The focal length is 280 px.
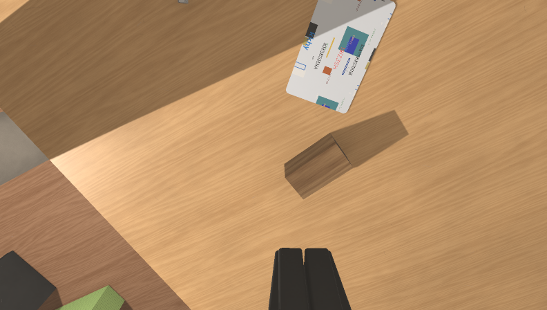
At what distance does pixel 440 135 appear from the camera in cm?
23.5

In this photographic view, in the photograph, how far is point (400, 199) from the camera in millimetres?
260

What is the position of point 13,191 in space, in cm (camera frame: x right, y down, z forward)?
(-116.1, 16.2, 125.7)

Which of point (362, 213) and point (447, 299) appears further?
point (447, 299)

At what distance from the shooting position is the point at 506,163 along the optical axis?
244mm

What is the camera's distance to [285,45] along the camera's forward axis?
8.22 inches

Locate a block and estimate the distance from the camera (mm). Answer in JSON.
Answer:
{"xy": [316, 166], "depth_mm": 218}

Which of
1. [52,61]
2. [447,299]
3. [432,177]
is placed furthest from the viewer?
[447,299]

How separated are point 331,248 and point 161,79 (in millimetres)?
224

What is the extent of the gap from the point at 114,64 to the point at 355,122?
19.7 cm

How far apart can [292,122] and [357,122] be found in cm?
5.5

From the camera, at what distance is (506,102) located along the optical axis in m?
0.223

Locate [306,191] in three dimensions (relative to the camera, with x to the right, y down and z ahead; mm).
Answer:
(28, 30, 227)

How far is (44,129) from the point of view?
0.776 feet

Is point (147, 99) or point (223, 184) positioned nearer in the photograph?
point (147, 99)

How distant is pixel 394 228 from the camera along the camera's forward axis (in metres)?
0.273

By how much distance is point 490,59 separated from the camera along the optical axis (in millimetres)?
210

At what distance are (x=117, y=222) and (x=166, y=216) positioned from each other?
49mm

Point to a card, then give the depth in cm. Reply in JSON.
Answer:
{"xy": [339, 46], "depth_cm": 20.8}
